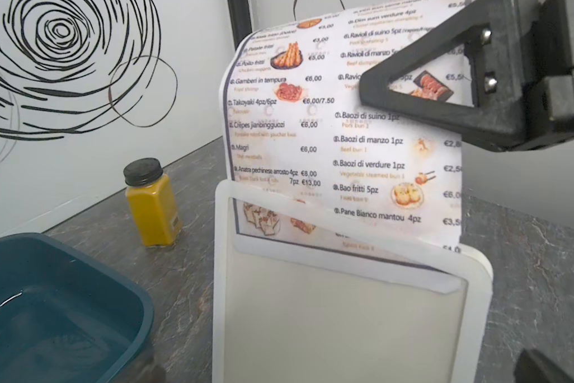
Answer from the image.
Query: Determine whether the curled menu is positioned to the right of the gripper in the frame.
(1) Yes
(2) No
Result: (1)
Query: Along the approach axis only, how far from the fingertips to the curled menu?
(1) 108 millimetres
(2) 899 millimetres
(3) 219 millimetres
(4) 444 millimetres
Result: (1)
Query: to reach the yellow bottle do the jaws go right?
(1) No
(2) Yes
Result: (1)
Query: Suppose you drive the end effector forward by 700 millimetres. Would you still come up short of the yellow bottle?
(1) No
(2) Yes
Result: (1)
